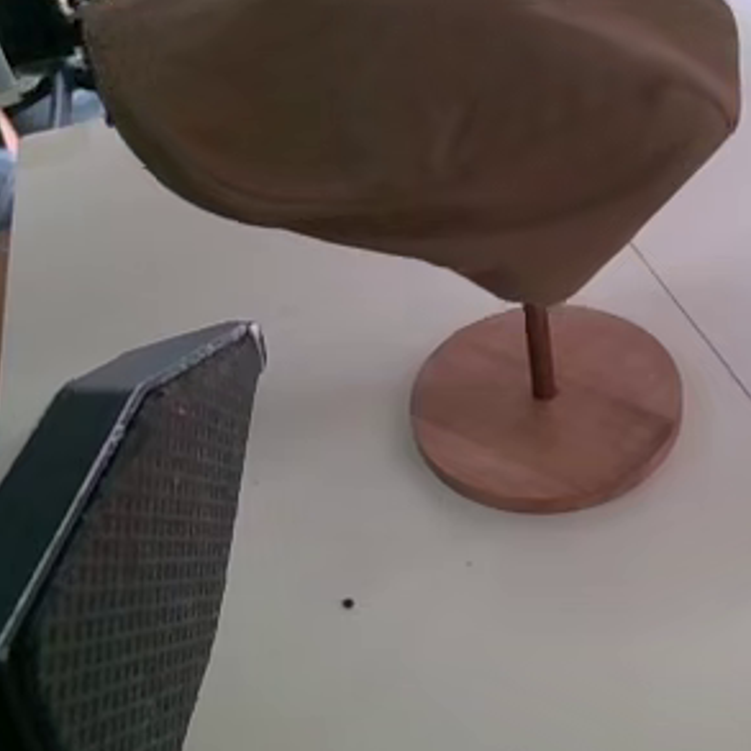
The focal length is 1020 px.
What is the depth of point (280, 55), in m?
0.350
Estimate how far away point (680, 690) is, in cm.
39.6
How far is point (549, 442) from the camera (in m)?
0.495
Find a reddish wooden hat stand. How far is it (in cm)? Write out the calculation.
Position in the image: (542, 408)
Edge pixels: (411, 410), (680, 410)
Apparent size = 680 − 411 = 269 px
Real size ≈ 13.6 cm
Distance = focal length × real size / apparent size = 1020 × 13.6 / 269 = 51.6 cm
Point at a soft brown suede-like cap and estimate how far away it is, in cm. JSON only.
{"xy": [421, 90], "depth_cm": 35.4}
